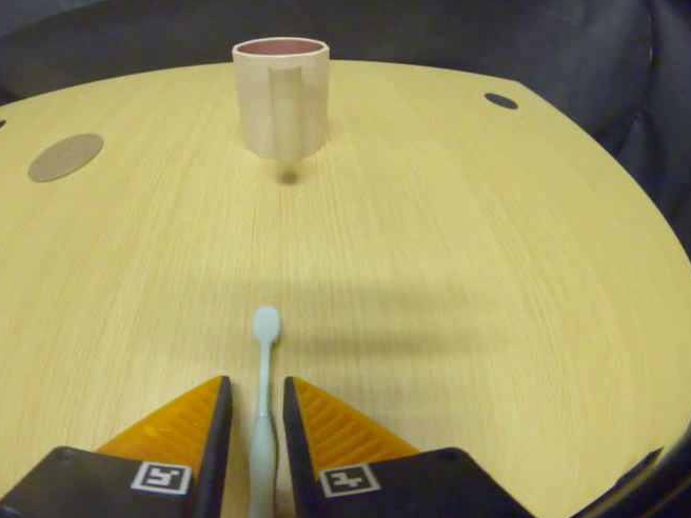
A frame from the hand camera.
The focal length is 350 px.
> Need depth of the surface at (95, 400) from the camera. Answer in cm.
Somewhere near 12.1 centimeters.
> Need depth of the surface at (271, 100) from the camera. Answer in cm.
Somewhere near 20.9 centimeters.
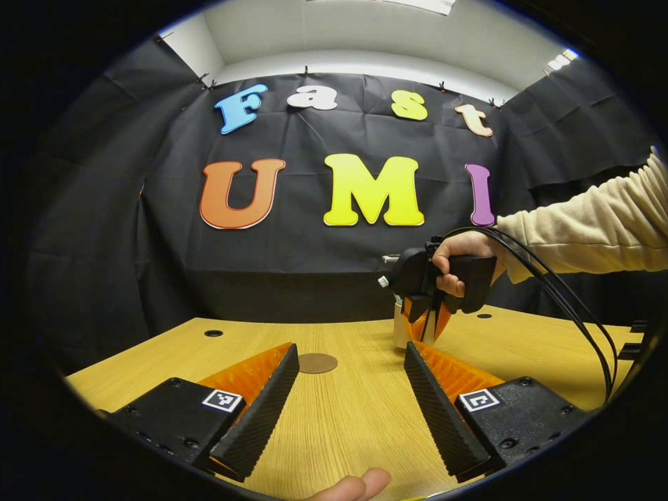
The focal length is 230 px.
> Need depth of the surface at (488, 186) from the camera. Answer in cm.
Somewhere near 73.0 centimeters.
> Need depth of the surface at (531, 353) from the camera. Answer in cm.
Somewhere near 27.7 centimeters.
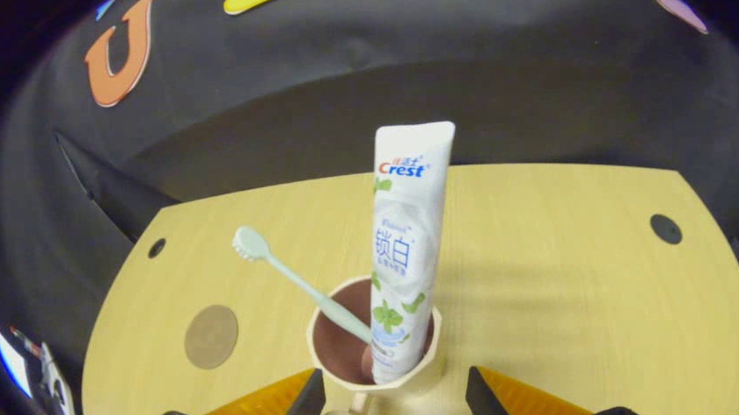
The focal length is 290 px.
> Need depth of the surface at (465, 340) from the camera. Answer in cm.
Somewhere near 20.0 centimeters.
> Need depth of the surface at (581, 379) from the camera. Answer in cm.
Somewhere near 13.6 centimeters.
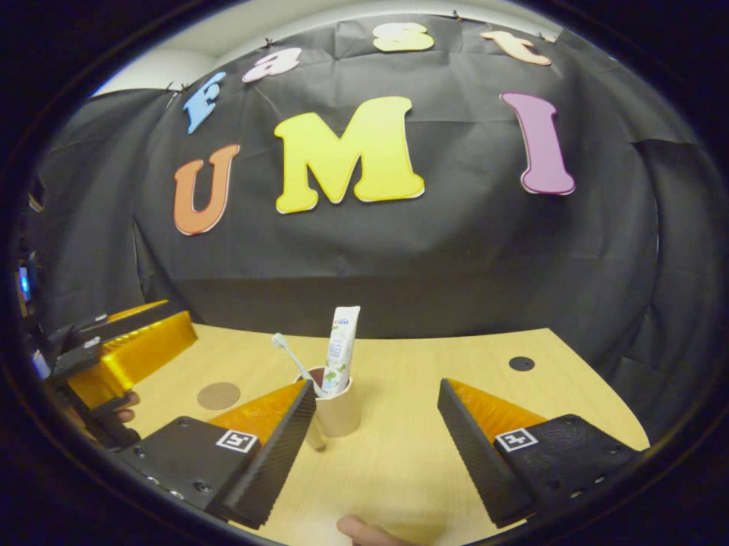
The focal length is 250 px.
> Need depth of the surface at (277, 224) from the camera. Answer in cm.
Somewhere near 56.8 centimeters.
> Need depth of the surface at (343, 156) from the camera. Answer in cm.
Somewhere near 49.9 centimeters.
